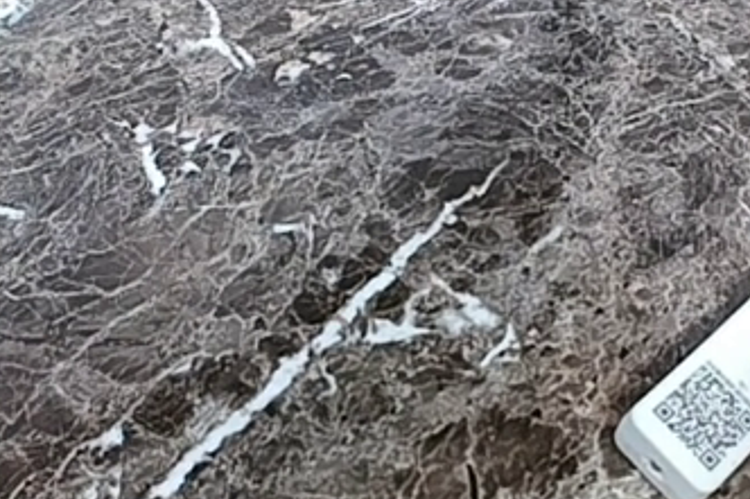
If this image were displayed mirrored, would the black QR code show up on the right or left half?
left
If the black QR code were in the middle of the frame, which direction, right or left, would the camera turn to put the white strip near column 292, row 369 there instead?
left
